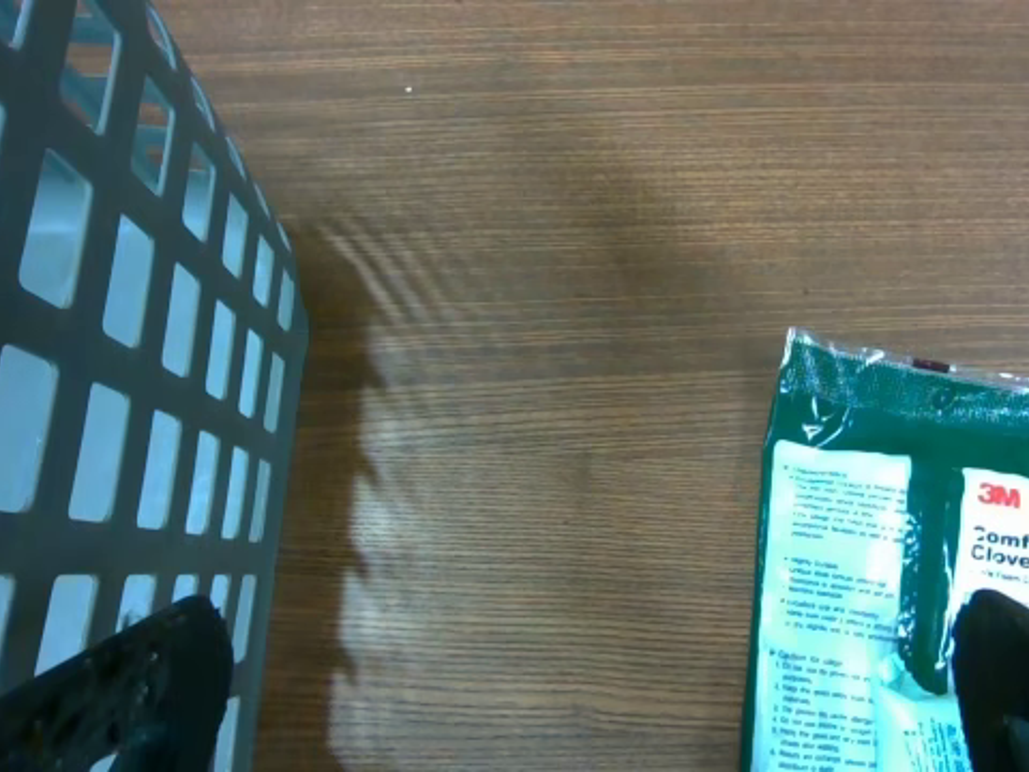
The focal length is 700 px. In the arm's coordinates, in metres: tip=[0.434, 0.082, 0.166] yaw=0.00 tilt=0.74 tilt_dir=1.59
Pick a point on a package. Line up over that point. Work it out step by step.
Package: at (937, 496)
Where the gripper would land: (600, 608)
Gap right in the image ≈ 0.127 m
Gap up in the image ≈ 0.042 m
Image right, in the arm's axes = (cos(yaw), sin(yaw)) = (cos(0.00), sin(0.00)) = (1.000, 0.000)
Image up, in the arm's axes = (-sin(yaw), cos(yaw)) = (0.000, 1.000)
Move = gap right · image right + gap up · image up = 0.127 · (1.000, 0.000) + 0.042 · (0.000, 1.000) = (0.127, 0.042) m
Target = tip + move = (0.434, 0.082) + (0.127, 0.042) = (0.561, 0.124) m
Length of the move = √(0.127² + 0.042²) = 0.134 m
Lined up already (within 0.02 m)? 0.134 ≥ 0.02, so no
